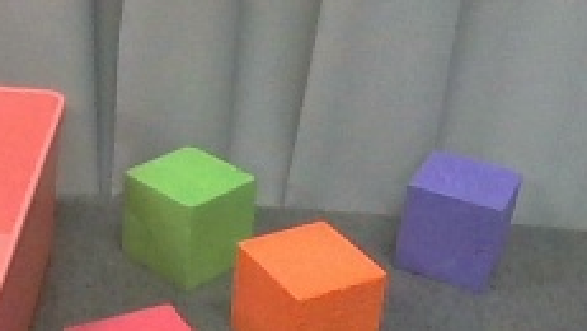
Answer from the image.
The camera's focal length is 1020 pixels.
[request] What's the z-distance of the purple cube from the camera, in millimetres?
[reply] 630 mm
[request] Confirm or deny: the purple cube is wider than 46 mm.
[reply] yep
